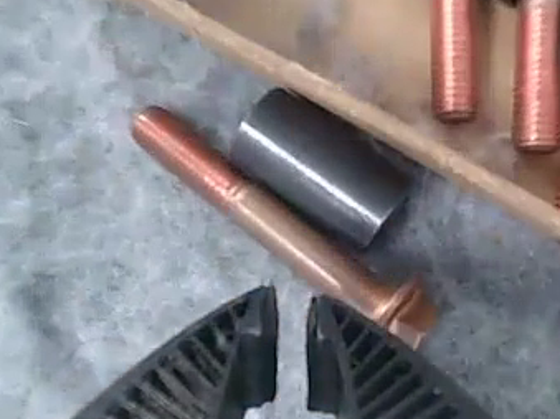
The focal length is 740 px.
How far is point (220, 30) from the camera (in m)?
0.132
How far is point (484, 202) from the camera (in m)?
0.155
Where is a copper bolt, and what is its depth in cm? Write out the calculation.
Position in the image: (402, 309)
Opposite edges: (132, 124), (430, 328)
Size in pixels = √((430 - 132)² + (328 - 124)²) = 361 px
Physical size ≈ 7.6 cm
Depth = focal length × physical size / size in pixels = 740 × 7.6 / 361 = 15.6 cm
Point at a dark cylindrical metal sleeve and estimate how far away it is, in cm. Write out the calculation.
Position in the image: (294, 147)
Opposite edges: (249, 114), (391, 215)
Size in pixels = √((391 - 249)² + (215 - 114)²) = 174 px
Physical size ≈ 3.5 cm
Depth = focal length × physical size / size in pixels = 740 × 3.5 / 174 = 14.9 cm
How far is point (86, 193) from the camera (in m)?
0.163
